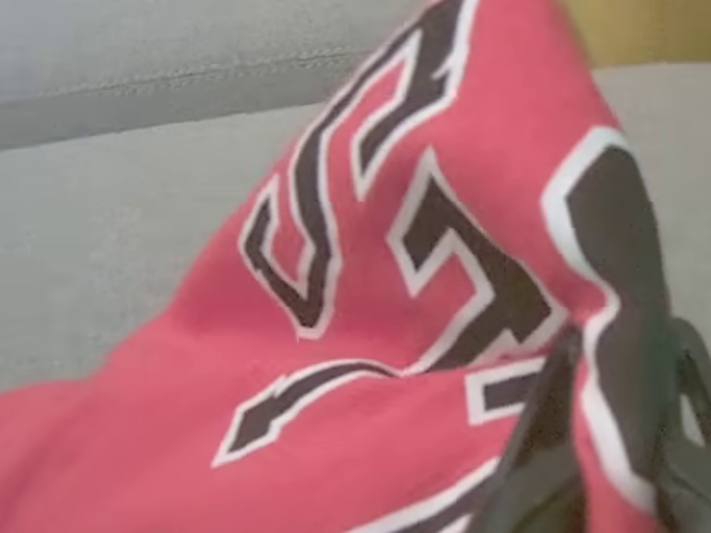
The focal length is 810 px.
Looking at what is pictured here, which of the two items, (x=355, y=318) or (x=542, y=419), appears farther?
(x=355, y=318)

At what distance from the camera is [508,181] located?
0.092 metres

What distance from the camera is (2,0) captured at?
0.624 metres

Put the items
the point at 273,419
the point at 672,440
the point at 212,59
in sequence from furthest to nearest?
the point at 212,59
the point at 273,419
the point at 672,440

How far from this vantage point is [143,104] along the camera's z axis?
0.556 meters

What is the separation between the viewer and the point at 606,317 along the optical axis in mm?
80

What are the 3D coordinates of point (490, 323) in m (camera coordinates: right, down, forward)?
(0.018, 0.008, 0.109)

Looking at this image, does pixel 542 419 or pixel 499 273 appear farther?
pixel 499 273

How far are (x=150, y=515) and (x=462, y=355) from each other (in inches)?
2.02

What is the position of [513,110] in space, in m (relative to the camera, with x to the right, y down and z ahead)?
(0.018, -0.018, 0.094)

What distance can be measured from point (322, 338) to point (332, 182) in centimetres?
2.8

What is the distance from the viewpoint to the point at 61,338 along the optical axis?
28.2 centimetres

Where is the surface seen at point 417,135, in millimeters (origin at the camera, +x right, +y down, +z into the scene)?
(8, -17, 104)

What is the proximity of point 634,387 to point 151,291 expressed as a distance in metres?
0.237

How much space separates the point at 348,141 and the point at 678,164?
0.778ft

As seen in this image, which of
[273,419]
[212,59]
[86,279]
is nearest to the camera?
[273,419]

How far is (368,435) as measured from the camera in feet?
0.367

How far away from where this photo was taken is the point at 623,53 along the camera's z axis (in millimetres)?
529

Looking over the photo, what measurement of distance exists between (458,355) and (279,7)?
1.623 feet

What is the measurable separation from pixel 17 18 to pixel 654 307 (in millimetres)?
595

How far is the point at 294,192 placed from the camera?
13.1 cm

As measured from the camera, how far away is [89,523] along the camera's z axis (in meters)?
0.139
